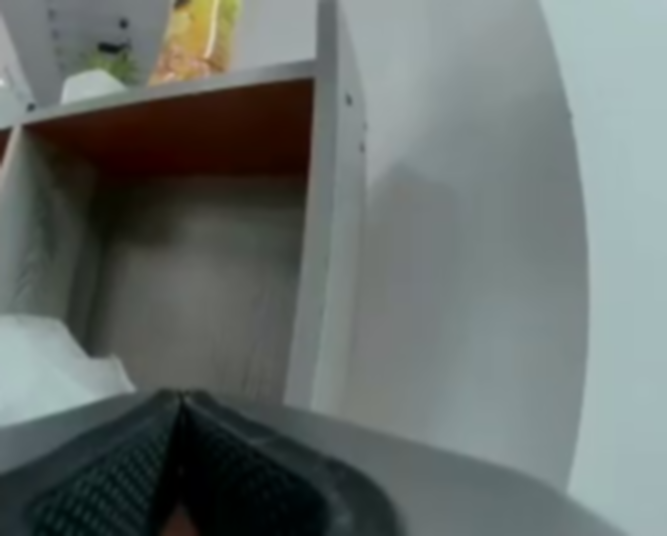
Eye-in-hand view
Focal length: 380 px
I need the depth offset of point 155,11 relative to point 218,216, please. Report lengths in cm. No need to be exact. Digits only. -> 151
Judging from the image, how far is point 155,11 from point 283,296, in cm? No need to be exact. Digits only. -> 242
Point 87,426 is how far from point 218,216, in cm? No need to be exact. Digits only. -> 26
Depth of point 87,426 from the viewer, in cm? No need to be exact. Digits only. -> 8
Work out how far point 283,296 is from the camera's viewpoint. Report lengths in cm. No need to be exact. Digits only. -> 30
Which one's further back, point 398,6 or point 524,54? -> point 398,6
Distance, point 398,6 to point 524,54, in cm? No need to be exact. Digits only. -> 19
